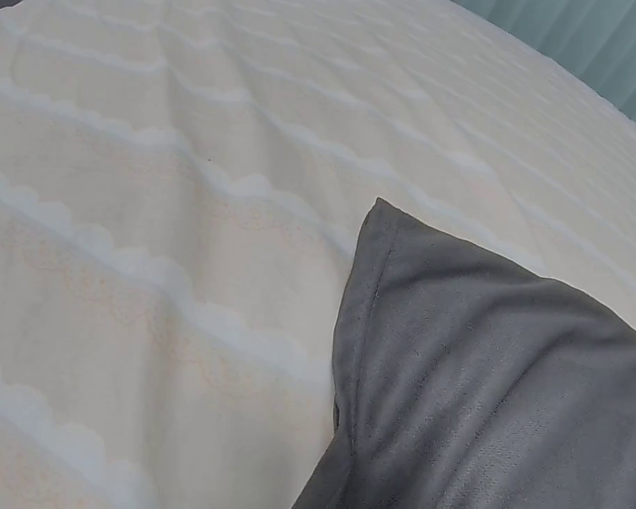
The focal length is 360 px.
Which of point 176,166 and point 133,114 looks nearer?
point 176,166

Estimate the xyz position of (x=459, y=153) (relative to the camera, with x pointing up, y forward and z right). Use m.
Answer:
(0.093, 0.308, 0.121)

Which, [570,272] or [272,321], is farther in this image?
[570,272]

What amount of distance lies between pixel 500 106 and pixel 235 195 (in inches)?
15.57

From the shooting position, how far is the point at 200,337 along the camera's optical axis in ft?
0.48

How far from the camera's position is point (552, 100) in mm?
579

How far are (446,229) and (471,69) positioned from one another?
40.8cm

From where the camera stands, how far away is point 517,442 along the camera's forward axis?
0.14m

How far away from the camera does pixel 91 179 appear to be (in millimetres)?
191

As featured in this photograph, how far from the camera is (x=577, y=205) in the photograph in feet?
1.08

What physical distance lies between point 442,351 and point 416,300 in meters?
0.03

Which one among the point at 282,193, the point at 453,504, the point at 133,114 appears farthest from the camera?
the point at 133,114

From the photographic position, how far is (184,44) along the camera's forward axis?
1.056 feet

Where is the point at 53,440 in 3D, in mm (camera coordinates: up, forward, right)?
(-62, 107, -101)

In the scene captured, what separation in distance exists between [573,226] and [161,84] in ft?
1.22

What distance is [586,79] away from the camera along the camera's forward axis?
3.824 ft

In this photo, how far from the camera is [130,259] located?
16.3cm

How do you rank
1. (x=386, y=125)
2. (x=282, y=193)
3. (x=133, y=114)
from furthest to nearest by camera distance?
(x=386, y=125) > (x=133, y=114) > (x=282, y=193)

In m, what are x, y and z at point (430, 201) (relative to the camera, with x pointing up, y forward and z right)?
(0.039, 0.249, 0.077)

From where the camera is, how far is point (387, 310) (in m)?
0.17

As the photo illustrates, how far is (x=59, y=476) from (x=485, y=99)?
0.53 metres

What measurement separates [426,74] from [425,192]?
24.7 centimetres

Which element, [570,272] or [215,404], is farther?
[570,272]
